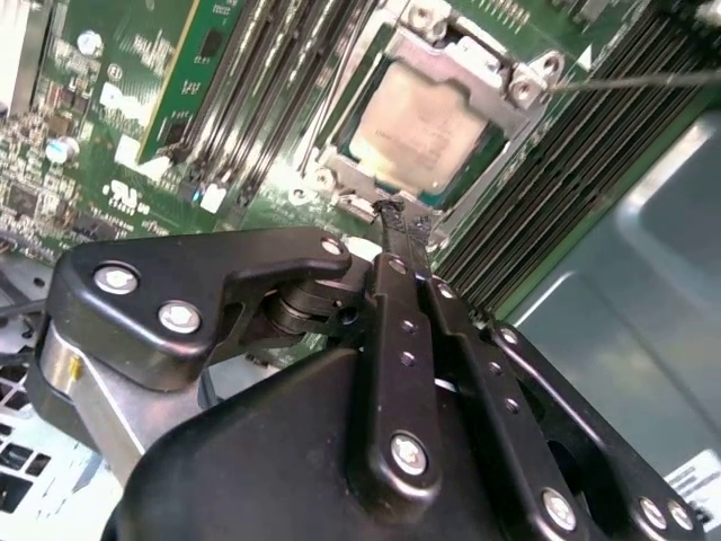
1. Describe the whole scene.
A black robotic hand reaches over a green circuit board towards a processor socket with a metal frame. Rows of long dark slots run on either side of the socket, and a smooth grey panel is visible on the right.
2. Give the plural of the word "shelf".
Shelves
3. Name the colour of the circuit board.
The circuit board is green.
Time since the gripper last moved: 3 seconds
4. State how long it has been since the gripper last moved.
The gripper last moved 3 seconds ago.
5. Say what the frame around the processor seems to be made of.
The frame seems to be made of metal.
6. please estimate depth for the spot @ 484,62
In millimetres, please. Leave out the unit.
155
